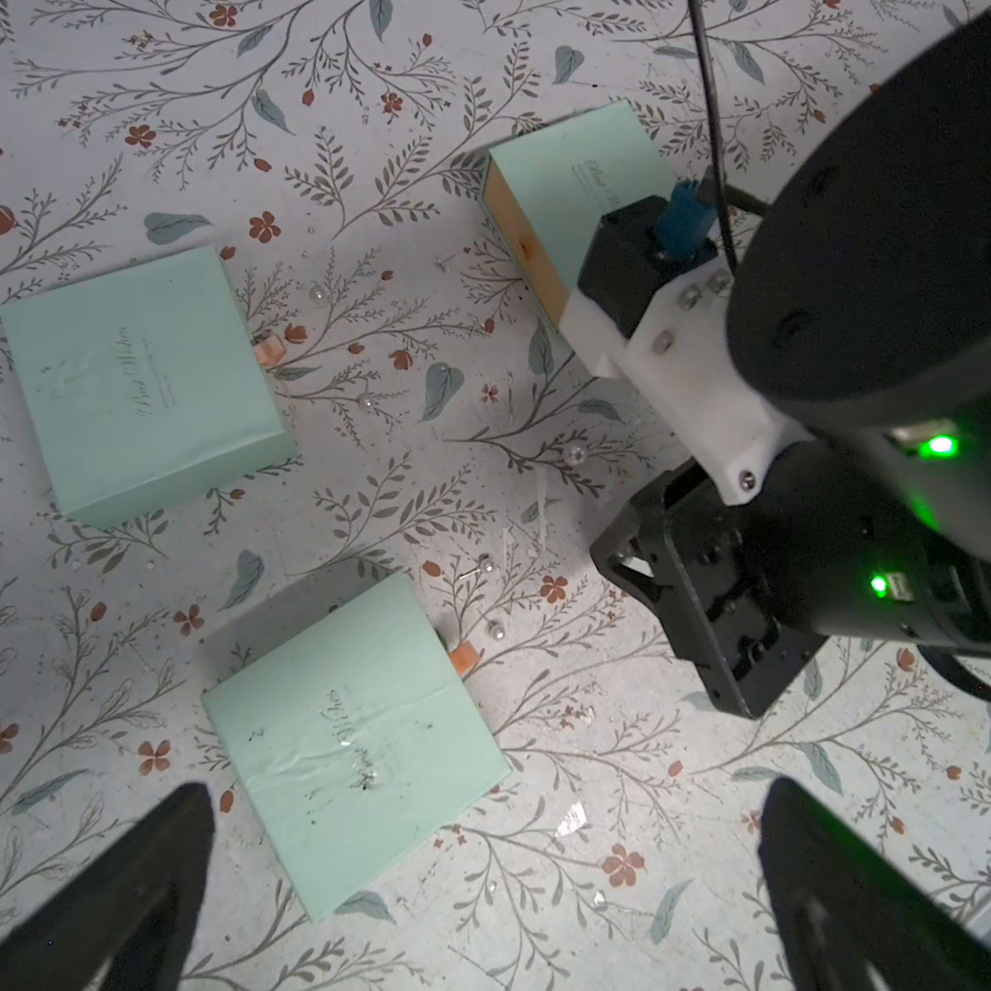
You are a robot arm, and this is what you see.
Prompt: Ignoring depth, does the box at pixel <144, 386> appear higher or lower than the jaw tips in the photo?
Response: higher

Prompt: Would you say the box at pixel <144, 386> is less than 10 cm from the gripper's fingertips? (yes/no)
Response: no

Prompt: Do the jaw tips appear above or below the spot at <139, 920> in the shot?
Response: above

